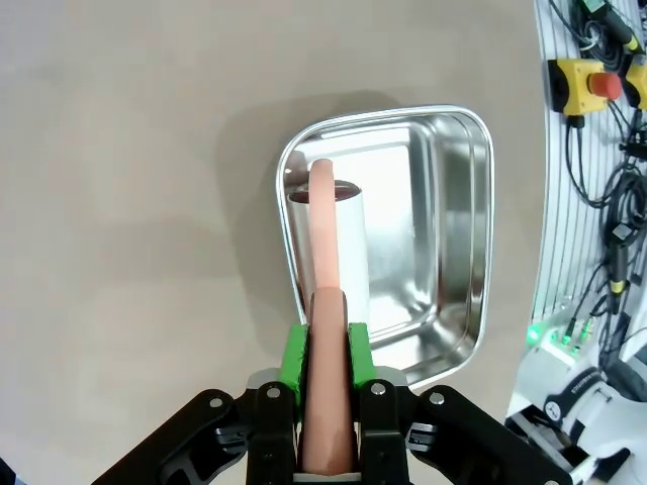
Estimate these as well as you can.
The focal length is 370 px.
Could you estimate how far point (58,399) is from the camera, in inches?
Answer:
Roughly 8.9 inches.
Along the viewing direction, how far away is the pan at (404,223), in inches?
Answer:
It's roughly 10.1 inches from the lens.
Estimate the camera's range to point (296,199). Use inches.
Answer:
That's 7.3 inches.
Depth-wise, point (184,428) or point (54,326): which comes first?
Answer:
That would be point (184,428).
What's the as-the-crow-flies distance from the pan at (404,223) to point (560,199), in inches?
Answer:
Roughly 15.7 inches.
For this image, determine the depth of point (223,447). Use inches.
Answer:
That's 3.8 inches.
